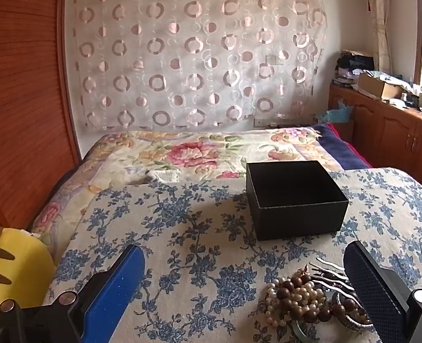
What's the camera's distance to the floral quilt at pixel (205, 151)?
Around 1.29 metres.
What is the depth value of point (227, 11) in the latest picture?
Around 1.77 metres.
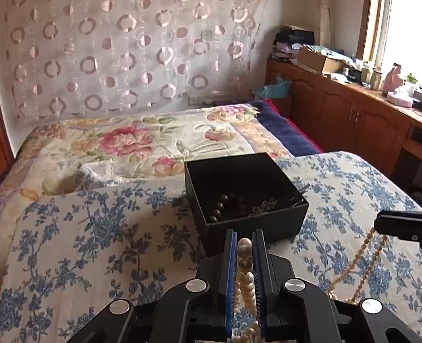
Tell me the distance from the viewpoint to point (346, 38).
Around 1.67 metres.
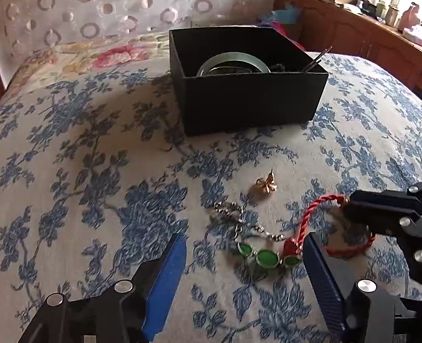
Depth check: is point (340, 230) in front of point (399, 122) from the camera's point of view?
Yep.
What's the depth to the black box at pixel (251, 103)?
Around 0.20 metres.
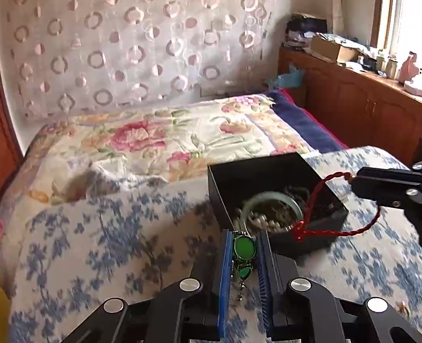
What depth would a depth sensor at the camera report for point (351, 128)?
Around 1.48 metres.
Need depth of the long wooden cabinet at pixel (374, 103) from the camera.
Around 1.24 metres.
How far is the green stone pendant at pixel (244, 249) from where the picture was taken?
Around 0.11 metres.
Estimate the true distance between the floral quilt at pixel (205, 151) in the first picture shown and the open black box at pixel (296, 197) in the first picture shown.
Around 0.93 metres.
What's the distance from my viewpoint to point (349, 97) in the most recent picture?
Around 1.43 metres.
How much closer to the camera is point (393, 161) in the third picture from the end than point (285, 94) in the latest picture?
0.31 metres.
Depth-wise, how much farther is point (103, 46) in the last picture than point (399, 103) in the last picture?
Around 0.56 metres.
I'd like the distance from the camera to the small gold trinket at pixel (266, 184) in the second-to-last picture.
Around 0.17 metres.
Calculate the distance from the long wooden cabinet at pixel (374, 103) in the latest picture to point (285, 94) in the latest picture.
Around 0.57 metres.
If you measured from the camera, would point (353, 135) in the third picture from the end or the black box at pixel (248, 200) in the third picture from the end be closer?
The black box at pixel (248, 200) in the third picture from the end.
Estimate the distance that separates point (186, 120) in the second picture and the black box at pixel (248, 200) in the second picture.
Around 1.04 metres.
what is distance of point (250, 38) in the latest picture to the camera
Around 1.90 metres.
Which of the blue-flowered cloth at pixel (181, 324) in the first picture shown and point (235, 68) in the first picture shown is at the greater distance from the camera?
Point (235, 68) in the first picture shown.
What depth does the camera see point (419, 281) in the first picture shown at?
Around 0.21 metres.
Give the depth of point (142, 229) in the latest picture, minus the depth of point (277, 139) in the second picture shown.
-0.88 metres.
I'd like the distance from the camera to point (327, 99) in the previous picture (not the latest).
Around 0.26 metres.
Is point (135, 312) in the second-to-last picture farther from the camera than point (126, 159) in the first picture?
Nope.
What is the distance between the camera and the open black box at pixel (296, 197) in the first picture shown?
Around 0.39 metres.
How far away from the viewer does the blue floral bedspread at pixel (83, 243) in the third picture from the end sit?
Around 0.29 metres.
